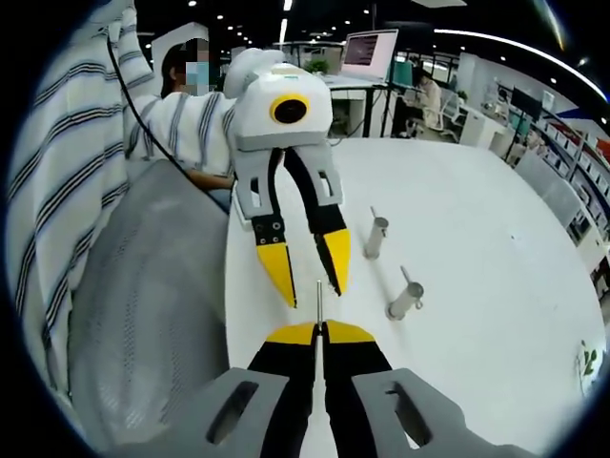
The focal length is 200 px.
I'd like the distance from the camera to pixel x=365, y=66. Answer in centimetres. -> Approximately 57.1cm.
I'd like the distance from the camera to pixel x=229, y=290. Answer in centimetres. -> Approximately 24.4cm.
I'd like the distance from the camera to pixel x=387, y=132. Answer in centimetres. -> Approximately 193.8cm.
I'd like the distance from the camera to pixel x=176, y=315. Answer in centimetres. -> Approximately 18.7cm.
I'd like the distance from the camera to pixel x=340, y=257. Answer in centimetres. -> Approximately 14.5cm.
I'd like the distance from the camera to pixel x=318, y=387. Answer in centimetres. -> Approximately 16.7cm.
